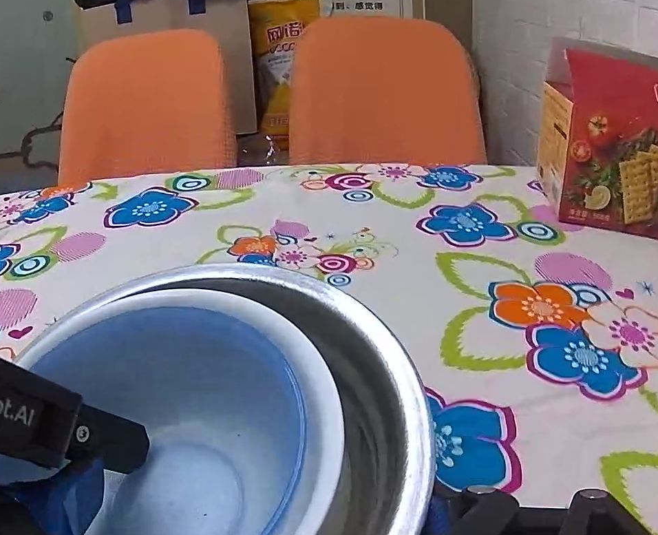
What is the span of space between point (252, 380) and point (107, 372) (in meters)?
0.05

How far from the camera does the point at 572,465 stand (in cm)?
20.9

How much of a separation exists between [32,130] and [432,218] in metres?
1.47

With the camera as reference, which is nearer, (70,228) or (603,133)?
(603,133)

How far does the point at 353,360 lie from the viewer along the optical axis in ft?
0.43

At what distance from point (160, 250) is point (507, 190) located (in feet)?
1.11

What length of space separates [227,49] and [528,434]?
3.742ft

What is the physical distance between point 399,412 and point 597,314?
261 millimetres

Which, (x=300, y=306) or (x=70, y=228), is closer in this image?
(x=300, y=306)

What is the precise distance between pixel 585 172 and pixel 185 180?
0.39 metres

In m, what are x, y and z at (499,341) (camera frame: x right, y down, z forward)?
(0.101, 0.040, 0.290)

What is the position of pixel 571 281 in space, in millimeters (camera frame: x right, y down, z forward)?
(180, 5, 350)

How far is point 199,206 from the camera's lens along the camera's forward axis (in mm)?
463

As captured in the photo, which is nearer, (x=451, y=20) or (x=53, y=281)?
(x=53, y=281)

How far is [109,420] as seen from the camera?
0.399ft

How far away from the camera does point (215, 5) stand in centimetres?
109.6

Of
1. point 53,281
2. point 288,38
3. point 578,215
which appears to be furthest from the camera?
point 288,38

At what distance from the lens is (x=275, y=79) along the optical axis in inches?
48.50

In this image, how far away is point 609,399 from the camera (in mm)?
247

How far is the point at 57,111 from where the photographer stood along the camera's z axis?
139.5cm

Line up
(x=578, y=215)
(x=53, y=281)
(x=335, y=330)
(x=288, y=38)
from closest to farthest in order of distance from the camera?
(x=335, y=330), (x=53, y=281), (x=578, y=215), (x=288, y=38)

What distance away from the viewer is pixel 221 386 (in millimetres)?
145

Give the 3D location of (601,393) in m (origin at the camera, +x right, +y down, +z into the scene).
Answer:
(0.153, 0.063, 0.250)
